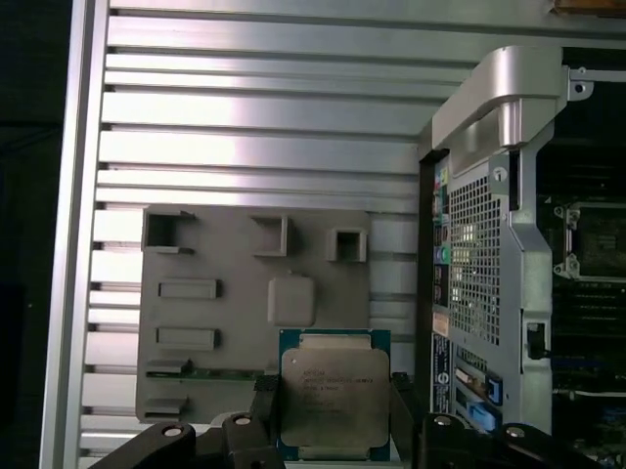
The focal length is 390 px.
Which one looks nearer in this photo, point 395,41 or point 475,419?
point 475,419

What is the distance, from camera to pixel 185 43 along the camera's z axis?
393 millimetres

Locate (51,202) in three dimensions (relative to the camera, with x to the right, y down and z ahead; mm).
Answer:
(-808, -112, 1195)

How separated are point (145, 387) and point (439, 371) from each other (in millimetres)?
278

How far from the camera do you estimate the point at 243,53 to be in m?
0.393

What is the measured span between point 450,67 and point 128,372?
1.452ft

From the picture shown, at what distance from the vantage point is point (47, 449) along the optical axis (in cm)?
36.7

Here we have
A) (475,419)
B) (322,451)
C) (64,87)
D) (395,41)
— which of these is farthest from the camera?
(64,87)

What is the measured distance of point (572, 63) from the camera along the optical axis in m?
0.220

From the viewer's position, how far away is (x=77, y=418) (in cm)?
37.1

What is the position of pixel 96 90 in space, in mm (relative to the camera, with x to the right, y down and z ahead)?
(-217, -150, 389)

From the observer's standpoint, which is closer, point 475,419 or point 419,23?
point 475,419

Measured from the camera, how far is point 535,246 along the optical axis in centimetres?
21.6

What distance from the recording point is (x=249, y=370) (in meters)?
0.369

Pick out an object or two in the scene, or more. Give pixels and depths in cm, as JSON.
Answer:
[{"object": "cpu", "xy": [335, 390], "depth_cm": 15.1}, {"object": "tray", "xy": [226, 321], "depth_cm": 37.2}]

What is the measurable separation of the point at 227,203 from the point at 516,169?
25.6cm

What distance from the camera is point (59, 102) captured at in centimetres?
120.8

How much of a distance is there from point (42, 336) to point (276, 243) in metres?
1.164
